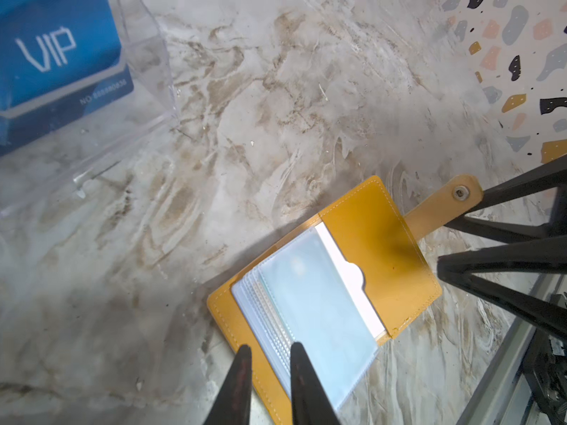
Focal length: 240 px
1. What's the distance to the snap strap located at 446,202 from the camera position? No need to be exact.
0.18 meters
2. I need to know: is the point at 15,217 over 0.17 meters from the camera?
no
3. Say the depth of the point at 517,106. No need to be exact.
0.56 meters
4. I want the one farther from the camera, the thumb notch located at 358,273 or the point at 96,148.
the thumb notch located at 358,273
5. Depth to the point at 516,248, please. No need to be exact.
0.13 meters
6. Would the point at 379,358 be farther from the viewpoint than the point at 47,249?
yes
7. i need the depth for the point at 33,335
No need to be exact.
0.09 meters
